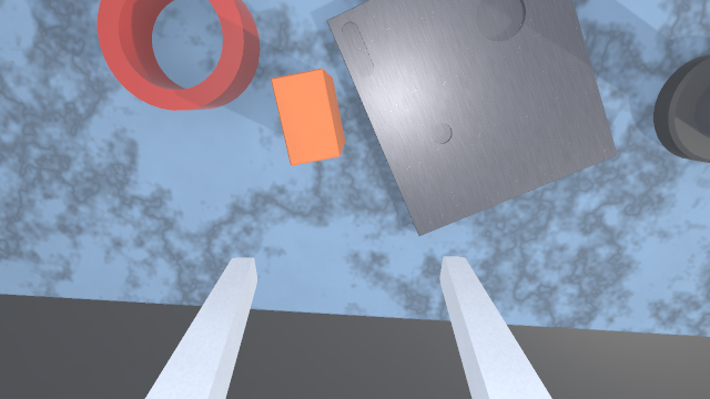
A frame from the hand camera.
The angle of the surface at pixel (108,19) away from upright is 90 degrees.
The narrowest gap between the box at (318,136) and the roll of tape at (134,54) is 3.6 centimetres.
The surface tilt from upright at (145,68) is 0 degrees.
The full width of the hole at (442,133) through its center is 1.8 centimetres.
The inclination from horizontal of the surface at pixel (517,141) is 0 degrees.
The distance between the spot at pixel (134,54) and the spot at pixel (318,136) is 17.3 centimetres.
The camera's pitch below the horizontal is 76 degrees.
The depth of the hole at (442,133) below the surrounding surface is 0.4 centimetres.
